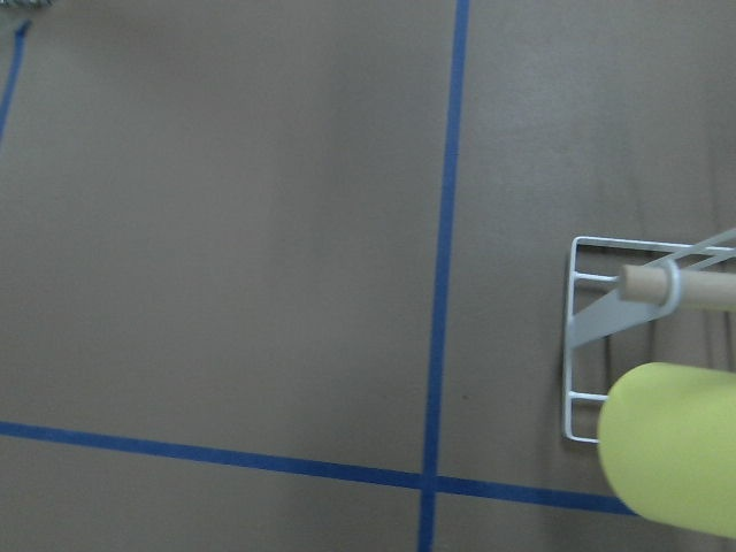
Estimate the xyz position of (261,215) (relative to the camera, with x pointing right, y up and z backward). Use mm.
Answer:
(-83, 45, -411)

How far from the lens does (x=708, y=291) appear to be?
0.608ft

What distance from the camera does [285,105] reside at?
429 millimetres

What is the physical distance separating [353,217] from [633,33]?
0.249 m

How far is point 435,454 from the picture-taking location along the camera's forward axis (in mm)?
352

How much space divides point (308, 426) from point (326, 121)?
0.232 metres

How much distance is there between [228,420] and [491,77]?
321mm

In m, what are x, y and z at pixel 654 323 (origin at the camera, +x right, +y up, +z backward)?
(0.186, -0.032, -0.347)

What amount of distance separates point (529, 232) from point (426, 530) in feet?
0.693

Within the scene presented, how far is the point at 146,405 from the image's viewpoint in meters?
0.392

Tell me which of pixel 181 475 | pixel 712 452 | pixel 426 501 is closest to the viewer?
pixel 712 452

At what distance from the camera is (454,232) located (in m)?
0.383

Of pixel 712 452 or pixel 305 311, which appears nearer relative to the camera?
pixel 712 452

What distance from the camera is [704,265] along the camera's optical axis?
0.307 metres

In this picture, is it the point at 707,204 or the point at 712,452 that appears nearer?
the point at 712,452

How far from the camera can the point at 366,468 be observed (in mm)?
357

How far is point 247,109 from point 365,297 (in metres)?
0.186

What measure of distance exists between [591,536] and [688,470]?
147 mm

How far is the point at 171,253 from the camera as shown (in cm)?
41.6

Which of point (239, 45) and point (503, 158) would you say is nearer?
point (503, 158)

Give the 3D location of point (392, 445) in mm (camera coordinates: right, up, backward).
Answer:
(16, -115, -357)

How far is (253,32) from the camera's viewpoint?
450 mm

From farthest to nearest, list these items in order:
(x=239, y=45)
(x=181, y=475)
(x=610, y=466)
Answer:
(x=239, y=45) → (x=181, y=475) → (x=610, y=466)
